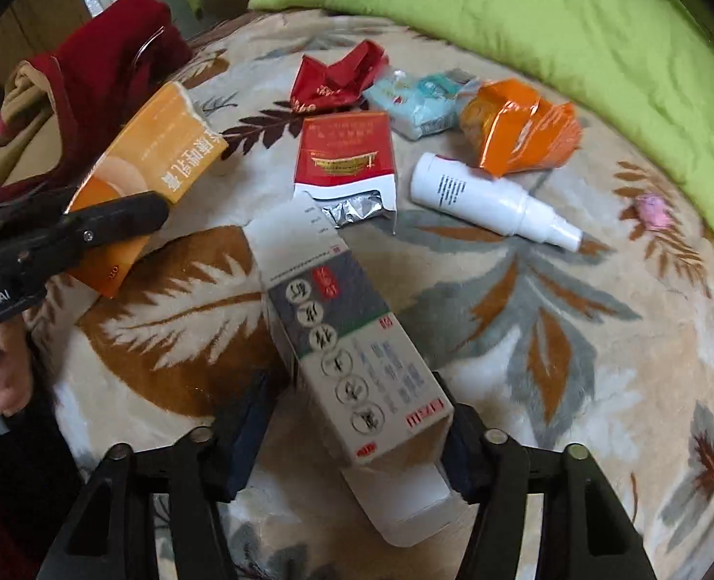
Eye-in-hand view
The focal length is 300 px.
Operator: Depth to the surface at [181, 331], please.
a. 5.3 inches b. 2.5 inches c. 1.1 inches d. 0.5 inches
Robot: a
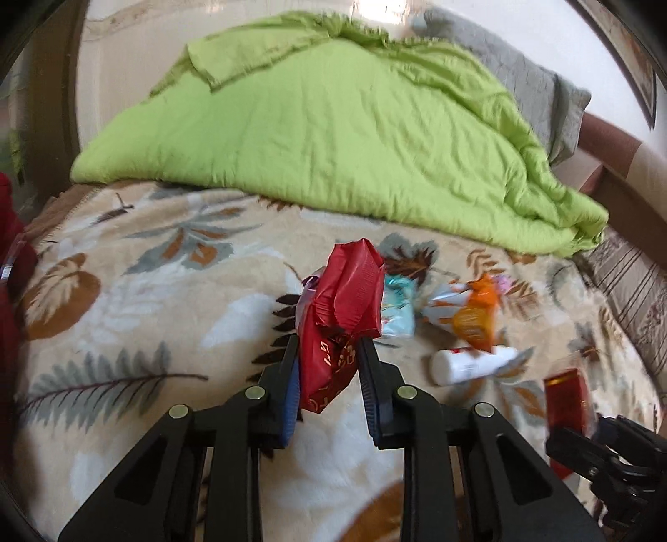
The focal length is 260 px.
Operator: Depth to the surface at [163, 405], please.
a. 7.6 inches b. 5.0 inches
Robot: b
